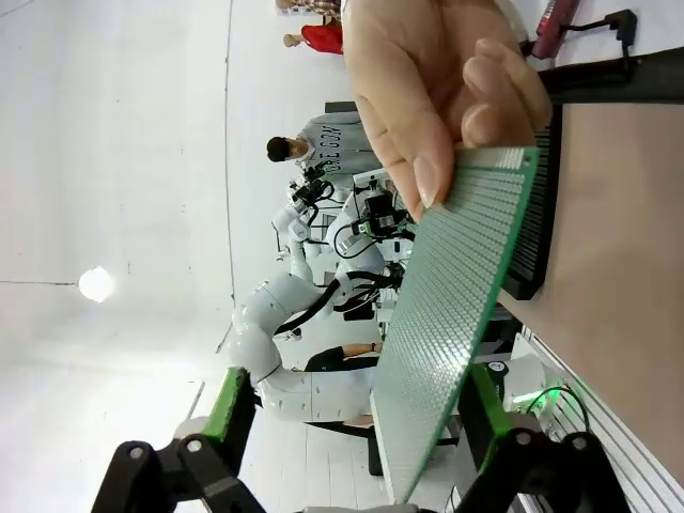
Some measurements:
Input: What's the depth to the surface at (88, 172)? Reply in plain English.
Output: The camera depth at the surface at (88, 172) is 468 centimetres.
Input: Give the depth of the surface at (255, 90) relative to the camera. Reply in plain English.
Output: By my estimate, the surface at (255, 90) is 472 centimetres from the camera.
Input: Please compare the surface at (230, 81) and the surface at (90, 453) and say which is nearer to the camera. Reply in plain English.
Output: When the surface at (230, 81) and the surface at (90, 453) are compared by distance to the camera, the closer is the surface at (90, 453).
Input: how far apart the surface at (249, 37) and the surface at (230, 81)
Reply in plain English.
Output: The 3D distance between the surface at (249, 37) and the surface at (230, 81) comes to 66 centimetres.
Input: What's farther from the viewpoint: the surface at (249, 37) or the surface at (153, 459)? Reply in plain English.
Output: Of the pair the surface at (249, 37) and the surface at (153, 459), the one farther out is the surface at (249, 37).
Input: I need the actual distance from the surface at (90, 453) to the surface at (255, 90), not the on-screen one. Reply in plain English.
Output: The distance from the surface at (90, 453) to the surface at (255, 90) is 471 centimetres.
Input: Tell me if the surface at (525, 279) is beyond 30 centimetres from the camera. Yes or no?
Output: Yes.
Input: How distant is the surface at (88, 172) from the surface at (153, 459)? Reply in plain English.
Output: In the real scene, the surface at (153, 459) and the surface at (88, 172) are separated by 607 centimetres, point to point.
